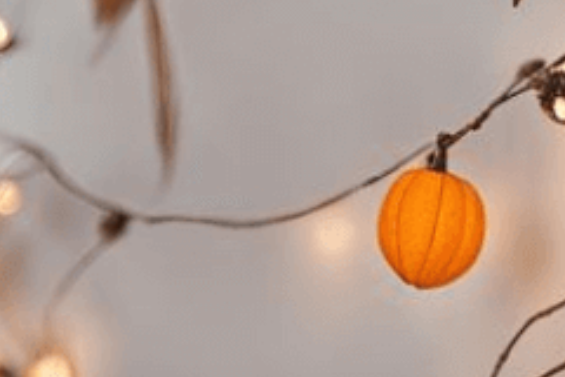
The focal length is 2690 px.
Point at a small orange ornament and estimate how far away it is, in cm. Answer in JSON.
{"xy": [431, 227], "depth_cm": 67.9}
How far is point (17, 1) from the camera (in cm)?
88.5
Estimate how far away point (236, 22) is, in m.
0.812
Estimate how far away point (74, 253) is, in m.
0.868
